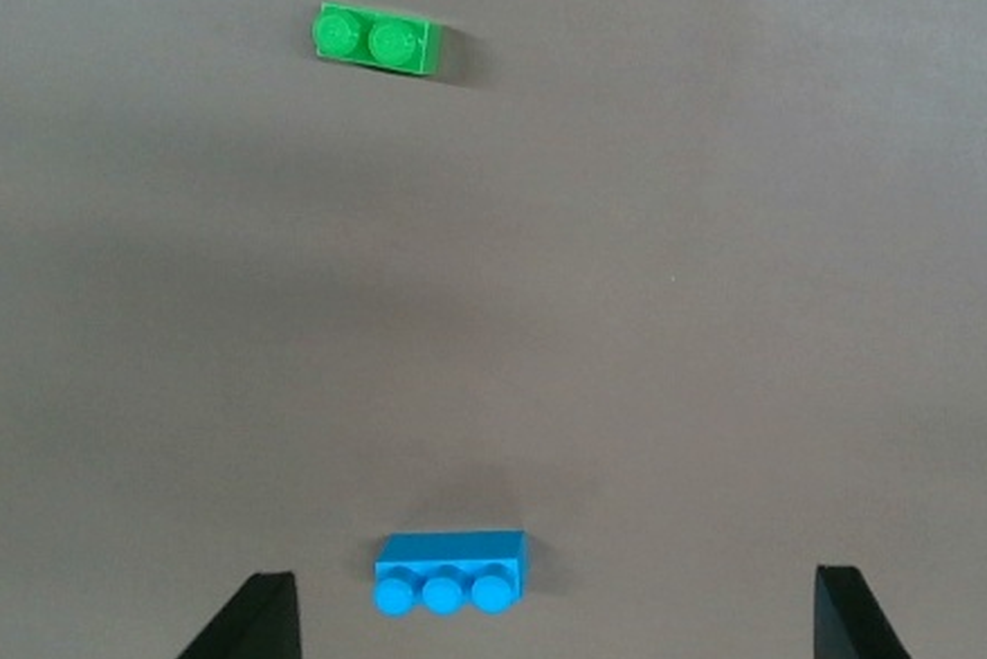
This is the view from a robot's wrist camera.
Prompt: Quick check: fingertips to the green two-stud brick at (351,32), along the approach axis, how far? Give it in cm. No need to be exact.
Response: 34 centimetres.

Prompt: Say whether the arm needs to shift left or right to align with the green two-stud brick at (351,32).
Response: Left.

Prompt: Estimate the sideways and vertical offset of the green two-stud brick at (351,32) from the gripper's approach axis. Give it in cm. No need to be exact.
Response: 14 centimetres to the left, 16 centimetres up.

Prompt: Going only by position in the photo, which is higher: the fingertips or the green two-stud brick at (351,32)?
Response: The green two-stud brick at (351,32).

